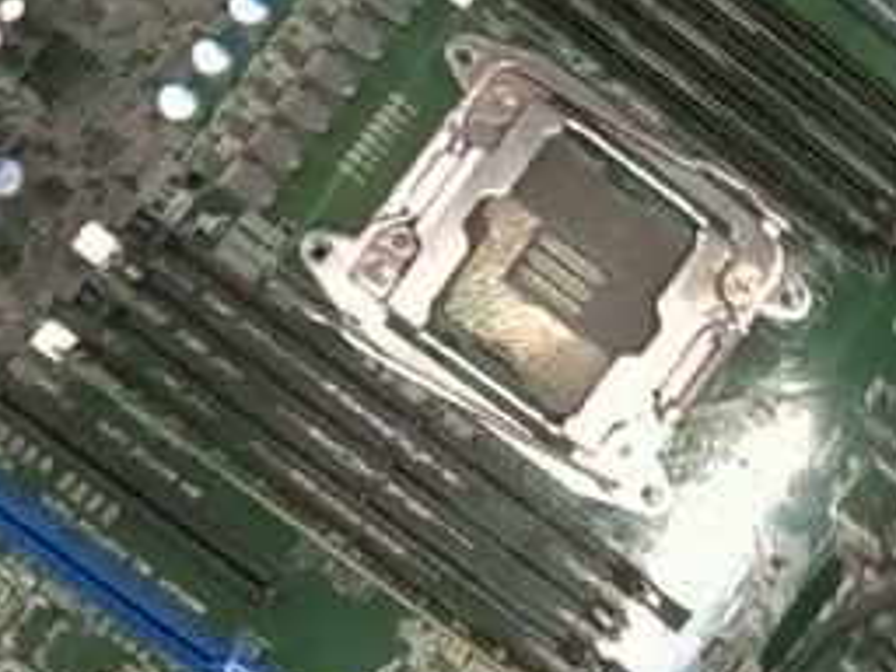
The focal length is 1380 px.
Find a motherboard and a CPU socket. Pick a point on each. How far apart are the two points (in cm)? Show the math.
Motherboard: pixel (334, 351), depth ≈ 31.4 cm
CPU socket: pixel (561, 267), depth ≈ 31.9 cm
Difference across the image ≈ 5.6 cm
Depth difference = 31.9 - 31.4 = 0.5 cm
Distance = √(difference across the image² + depth difference²) = √(5.6² + 0.5²) = 5.6 cm
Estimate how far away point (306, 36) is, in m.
0.31
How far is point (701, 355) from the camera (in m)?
0.32
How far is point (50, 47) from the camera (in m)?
0.30
